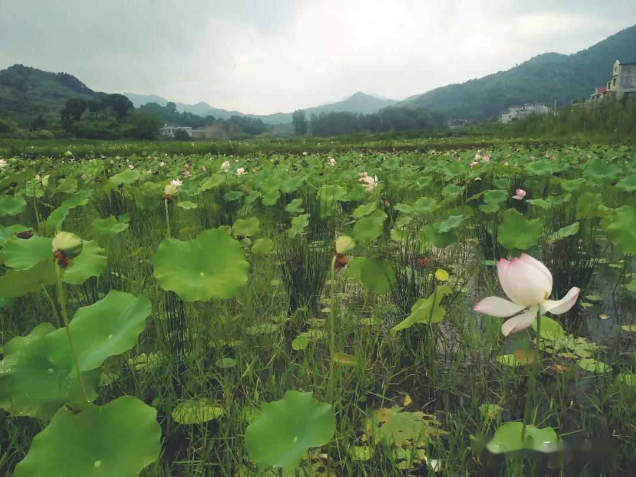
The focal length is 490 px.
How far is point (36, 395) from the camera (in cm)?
136.0
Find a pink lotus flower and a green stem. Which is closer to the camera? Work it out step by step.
Pink lotus flower: at (524, 294), depth ~ 102.1 cm
Green stem: at (68, 331), depth ~ 115.7 cm
Comparison: 102.1 < 115.7
Closer to the camera: pink lotus flower
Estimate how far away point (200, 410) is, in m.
1.52
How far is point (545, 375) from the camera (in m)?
1.72
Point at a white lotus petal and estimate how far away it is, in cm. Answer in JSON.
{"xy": [497, 307], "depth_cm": 105.1}
